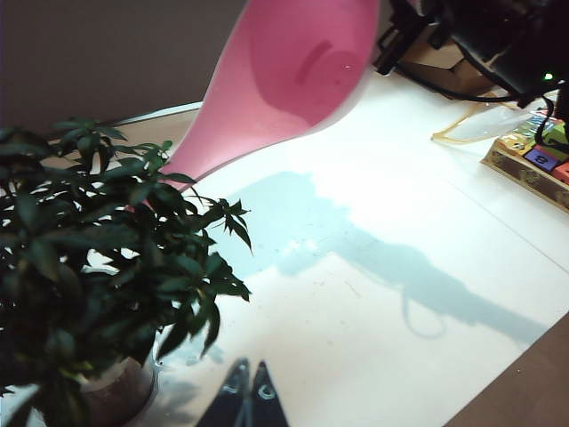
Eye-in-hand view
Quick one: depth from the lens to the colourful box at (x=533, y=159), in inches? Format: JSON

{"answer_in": 31.1}

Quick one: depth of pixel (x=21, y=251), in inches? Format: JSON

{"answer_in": 7.1}

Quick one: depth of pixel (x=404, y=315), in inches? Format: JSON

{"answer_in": 21.9}

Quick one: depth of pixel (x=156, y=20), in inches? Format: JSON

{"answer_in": 26.2}

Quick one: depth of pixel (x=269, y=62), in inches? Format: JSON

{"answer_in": 14.7}

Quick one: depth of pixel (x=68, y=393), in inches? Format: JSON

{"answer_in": 6.6}

